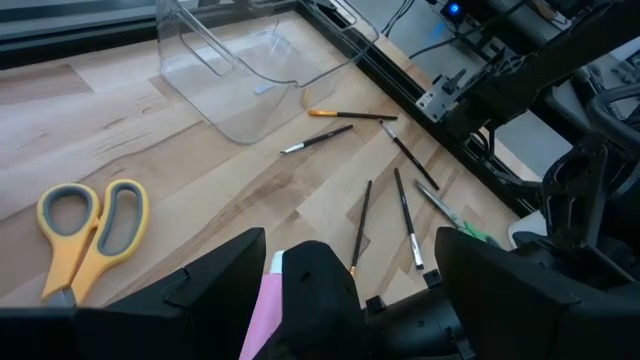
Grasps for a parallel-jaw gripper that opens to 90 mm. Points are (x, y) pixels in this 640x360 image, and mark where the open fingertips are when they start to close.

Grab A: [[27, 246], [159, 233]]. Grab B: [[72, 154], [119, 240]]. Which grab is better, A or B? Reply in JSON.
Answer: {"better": "A", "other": "finger_hits_object"}

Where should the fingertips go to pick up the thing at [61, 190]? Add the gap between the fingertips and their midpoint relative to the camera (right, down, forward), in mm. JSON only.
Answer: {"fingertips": [[19, 245], [161, 233]], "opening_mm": 90, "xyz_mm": [-174, 43, 248]}

